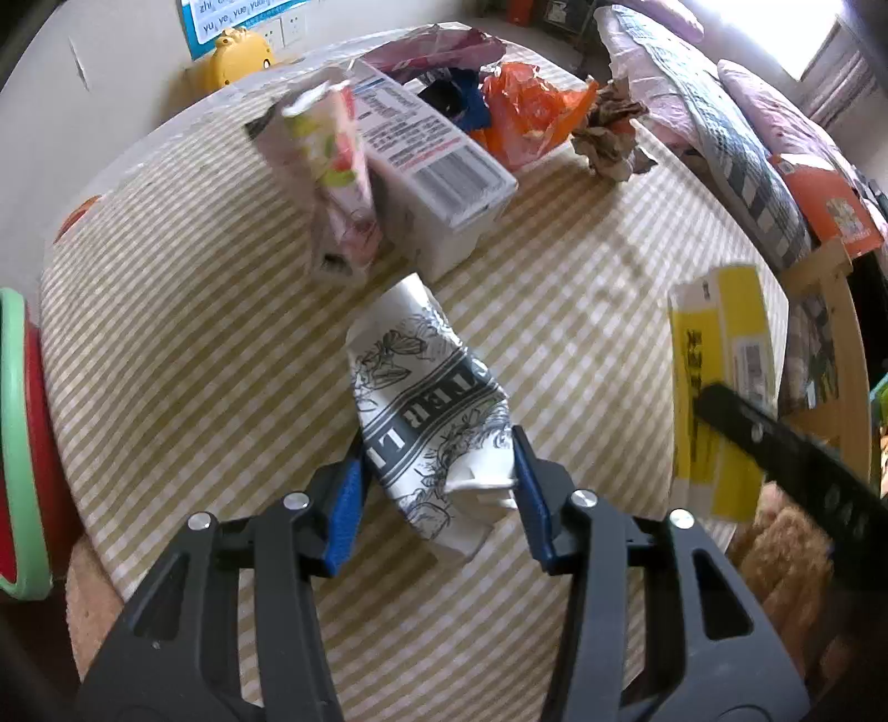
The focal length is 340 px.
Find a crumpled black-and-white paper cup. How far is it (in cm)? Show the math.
Pixel: (429, 412)
Endpoints: (370, 467), (493, 376)
Apparent size = sqrt((493 - 370)^2 + (467 - 376)^2) = 153 px
Real size ≈ 4.8 cm
Depth = focal length * real size / apparent size = 340 * 4.8 / 153 = 10.7 cm
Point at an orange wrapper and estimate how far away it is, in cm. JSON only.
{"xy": [528, 116], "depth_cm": 14.8}
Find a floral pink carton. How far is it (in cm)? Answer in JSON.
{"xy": [333, 161], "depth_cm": 8.6}
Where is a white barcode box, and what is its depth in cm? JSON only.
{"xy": [434, 161], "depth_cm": 11.2}
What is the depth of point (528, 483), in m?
0.085
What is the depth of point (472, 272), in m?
0.164
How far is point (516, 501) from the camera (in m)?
0.095
